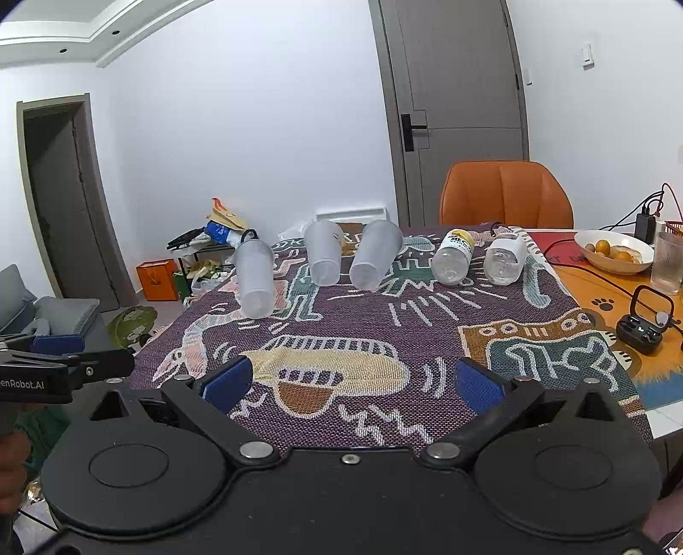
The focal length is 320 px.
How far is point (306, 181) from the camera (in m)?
1.937
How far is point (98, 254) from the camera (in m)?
2.188
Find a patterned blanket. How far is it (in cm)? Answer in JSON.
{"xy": [352, 369], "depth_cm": 34.9}
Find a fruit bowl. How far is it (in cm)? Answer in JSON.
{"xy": [617, 239], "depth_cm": 51.5}
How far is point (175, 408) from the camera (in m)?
0.071
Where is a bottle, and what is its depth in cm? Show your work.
Pixel: (451, 259)
Edges: (435, 252), (470, 261)
Size in the image = sqrt((470 - 435)^2 + (261 - 252)^2) = 36 px
Real size: about 5.6 cm
Distance from the camera = focal length * real size / size in the image = 320 * 5.6 / 36 = 49.8 cm
